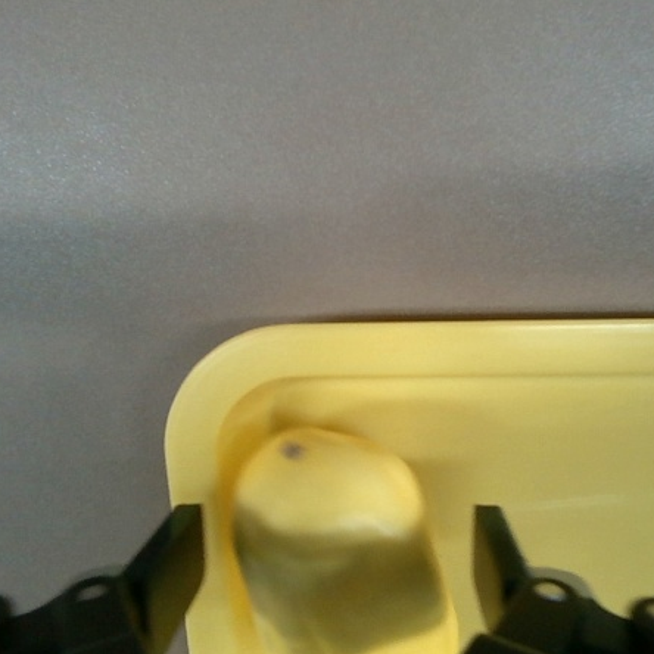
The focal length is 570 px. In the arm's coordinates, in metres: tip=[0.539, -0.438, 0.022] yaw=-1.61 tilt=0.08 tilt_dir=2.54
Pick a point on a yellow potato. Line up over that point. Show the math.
Yellow potato: pixel (333, 522)
Spot straight below the gripper: (338, 552)
Error right in the picture ≈ 0.001 m
Error up in the picture ≈ 0.018 m
Picture right, in the arm's axes = (cos(yaw), sin(yaw)) = (cos(-1.61), sin(-1.61)) = (-0.039, -0.999)
Picture up, in the arm's axes = (-sin(yaw), cos(yaw)) = (0.999, -0.039)
Move = error right × picture right + error up × picture up = 0.001 × (-0.039, -0.999) + 0.018 × (0.999, -0.039) = (0.018, -0.002) m
Goal = tip + move = (0.539, -0.438) + (0.018, -0.002) = (0.557, -0.440) m
Length of the move = √(0.018² + (-0.002)²) = 0.018 m
Lined up already (within 0.02 m)? 0.018 < 0.02, so yes
